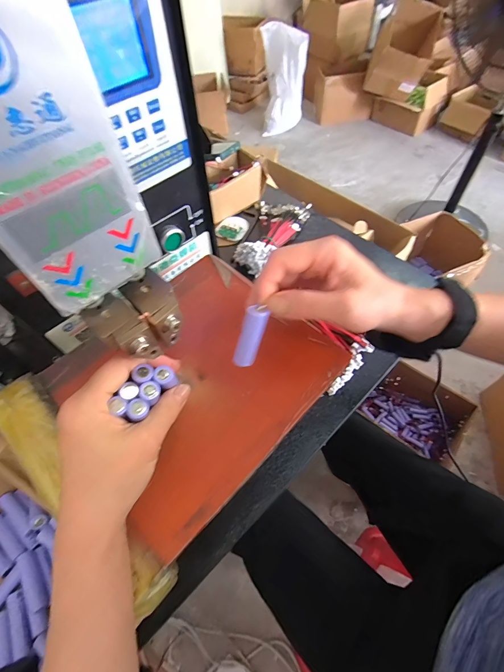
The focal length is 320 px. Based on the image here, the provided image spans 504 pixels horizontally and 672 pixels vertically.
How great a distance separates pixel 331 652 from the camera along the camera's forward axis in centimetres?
40.6

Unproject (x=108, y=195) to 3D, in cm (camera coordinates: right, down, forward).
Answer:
(-7.0, -6.9, 15.6)

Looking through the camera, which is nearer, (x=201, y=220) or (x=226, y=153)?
(x=201, y=220)

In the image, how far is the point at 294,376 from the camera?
278mm

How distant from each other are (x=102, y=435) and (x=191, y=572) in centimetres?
18.7

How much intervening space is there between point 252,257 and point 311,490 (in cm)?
86.8

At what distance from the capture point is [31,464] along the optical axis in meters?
0.248

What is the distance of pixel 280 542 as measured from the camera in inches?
18.61

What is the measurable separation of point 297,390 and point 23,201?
0.719ft

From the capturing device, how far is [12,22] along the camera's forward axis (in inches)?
3.99

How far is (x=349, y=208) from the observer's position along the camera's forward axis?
1.070 meters

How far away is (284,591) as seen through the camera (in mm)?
439

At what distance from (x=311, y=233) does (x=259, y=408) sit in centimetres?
39.7

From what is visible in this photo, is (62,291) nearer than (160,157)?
Yes

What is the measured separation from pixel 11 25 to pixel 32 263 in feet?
0.279

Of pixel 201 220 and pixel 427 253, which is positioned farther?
pixel 427 253

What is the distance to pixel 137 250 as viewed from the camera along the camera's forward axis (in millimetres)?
186

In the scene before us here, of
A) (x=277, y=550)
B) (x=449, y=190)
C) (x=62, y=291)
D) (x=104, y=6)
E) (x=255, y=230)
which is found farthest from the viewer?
(x=449, y=190)

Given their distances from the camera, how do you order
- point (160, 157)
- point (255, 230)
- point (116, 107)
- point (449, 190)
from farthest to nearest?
point (449, 190) → point (255, 230) → point (160, 157) → point (116, 107)

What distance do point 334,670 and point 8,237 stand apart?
0.563 meters

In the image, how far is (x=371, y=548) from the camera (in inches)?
33.67

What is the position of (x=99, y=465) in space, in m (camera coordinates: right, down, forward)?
(-0.091, 0.077, 0.190)

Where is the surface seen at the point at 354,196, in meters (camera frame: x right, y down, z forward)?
(0.640, -0.872, 1.993)
